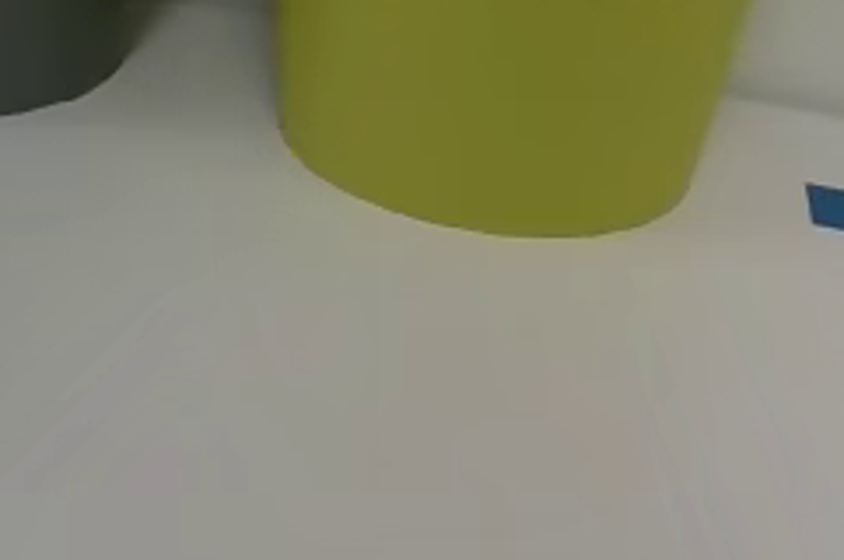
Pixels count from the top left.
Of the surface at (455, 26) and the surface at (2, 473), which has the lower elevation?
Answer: the surface at (2, 473)
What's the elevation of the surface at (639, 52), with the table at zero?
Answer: 6.8 centimetres
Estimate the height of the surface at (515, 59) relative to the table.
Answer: 6.3 centimetres
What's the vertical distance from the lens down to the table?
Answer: 20.9 centimetres
